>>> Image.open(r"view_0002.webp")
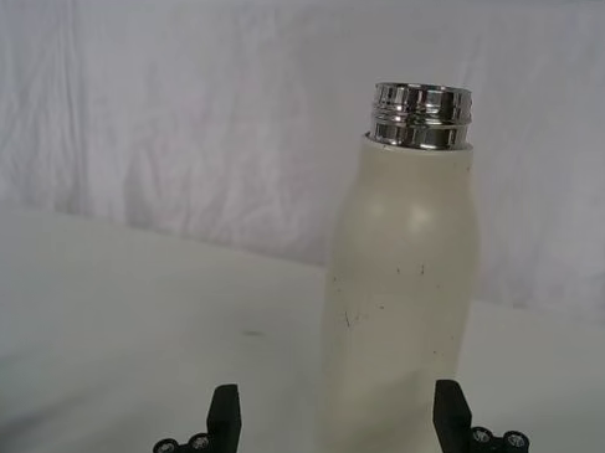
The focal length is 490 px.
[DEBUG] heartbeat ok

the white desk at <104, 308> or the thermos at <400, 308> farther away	the white desk
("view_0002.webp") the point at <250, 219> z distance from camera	663 mm
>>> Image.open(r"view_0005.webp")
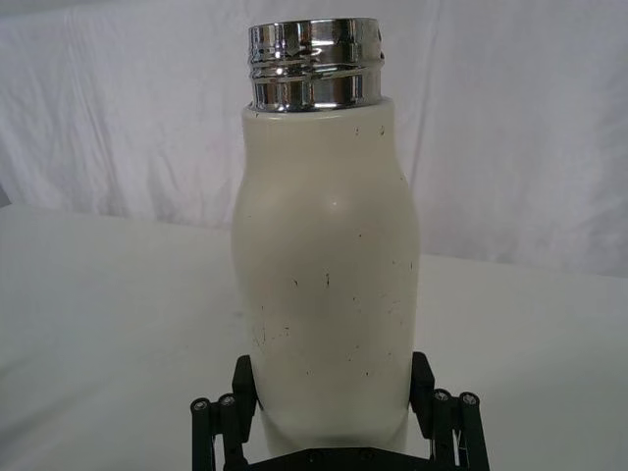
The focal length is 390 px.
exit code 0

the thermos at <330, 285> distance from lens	119 mm
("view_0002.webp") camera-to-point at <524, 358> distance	421 mm
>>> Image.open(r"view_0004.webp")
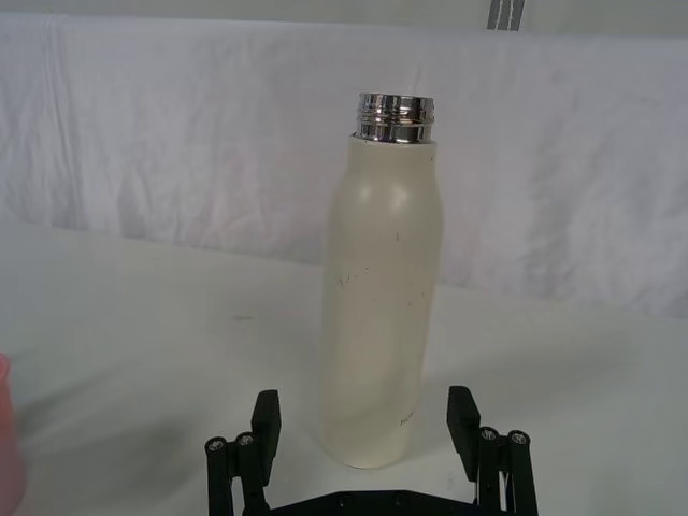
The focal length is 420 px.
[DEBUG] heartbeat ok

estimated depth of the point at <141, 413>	309 mm
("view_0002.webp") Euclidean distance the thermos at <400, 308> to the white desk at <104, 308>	358 mm
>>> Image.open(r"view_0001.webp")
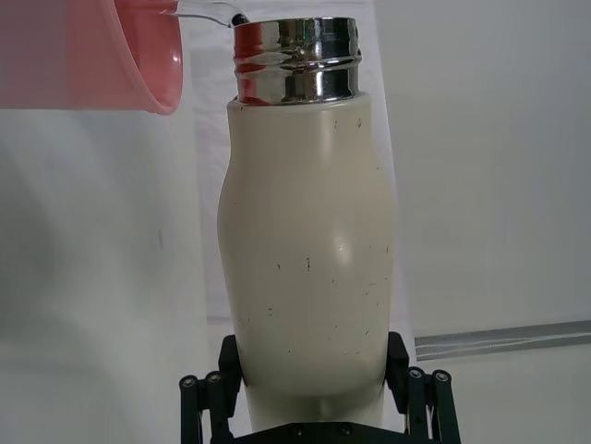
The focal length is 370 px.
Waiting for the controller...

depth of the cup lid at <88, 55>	89 mm
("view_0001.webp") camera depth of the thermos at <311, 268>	120 mm
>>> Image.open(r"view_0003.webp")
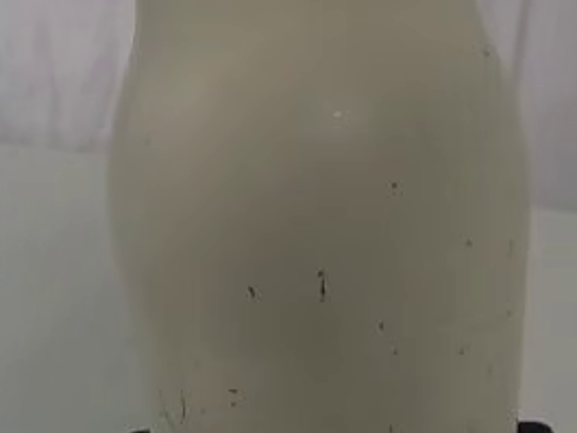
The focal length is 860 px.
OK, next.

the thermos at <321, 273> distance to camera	117 mm
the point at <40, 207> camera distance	498 mm
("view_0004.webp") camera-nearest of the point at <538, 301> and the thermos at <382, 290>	the thermos at <382, 290>
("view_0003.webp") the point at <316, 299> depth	119 mm
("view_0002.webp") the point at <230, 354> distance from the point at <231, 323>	51 mm
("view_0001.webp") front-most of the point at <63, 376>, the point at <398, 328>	the point at <63, 376>
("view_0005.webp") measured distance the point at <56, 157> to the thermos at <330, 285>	778 mm
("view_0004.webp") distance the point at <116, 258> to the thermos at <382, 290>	486 mm
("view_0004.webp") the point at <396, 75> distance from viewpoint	533 mm
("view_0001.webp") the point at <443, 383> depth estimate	144 mm
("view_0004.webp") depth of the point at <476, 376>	377 mm
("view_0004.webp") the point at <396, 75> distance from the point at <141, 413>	465 mm
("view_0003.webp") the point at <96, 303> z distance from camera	407 mm
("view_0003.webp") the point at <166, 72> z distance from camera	119 mm
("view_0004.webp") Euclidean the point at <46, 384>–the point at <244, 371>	153 mm
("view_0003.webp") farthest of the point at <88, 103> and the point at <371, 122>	the point at <88, 103>
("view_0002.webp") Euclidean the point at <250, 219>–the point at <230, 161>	80 mm
